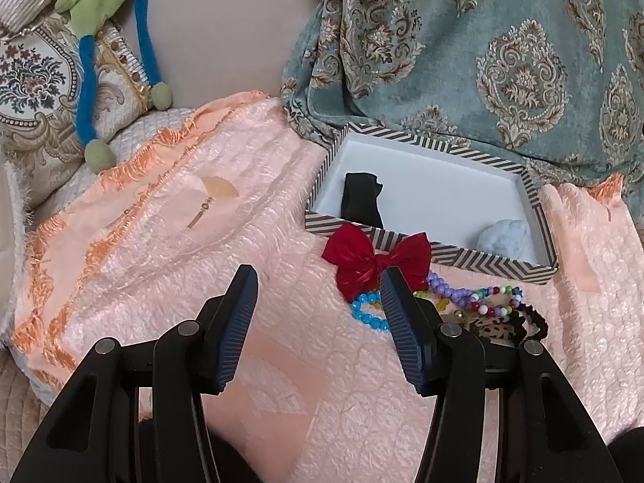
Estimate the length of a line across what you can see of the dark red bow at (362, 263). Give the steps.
Actual size ~ 10.7 cm
Endpoints: (324, 259), (427, 272)
Size in the image = sqrt((427 - 324)**2 + (272 - 259)**2) = 104 px
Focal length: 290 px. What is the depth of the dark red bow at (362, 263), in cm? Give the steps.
Depth = focal length * actual size / size in the image = 290 * 10.7 / 104 = 29.8 cm
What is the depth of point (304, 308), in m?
0.27
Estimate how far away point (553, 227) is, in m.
0.35
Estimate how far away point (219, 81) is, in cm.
65.2
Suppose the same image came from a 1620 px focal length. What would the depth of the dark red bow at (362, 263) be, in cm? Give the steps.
Depth = focal length * actual size / size in the image = 1620 * 10.7 / 104 = 166.7 cm
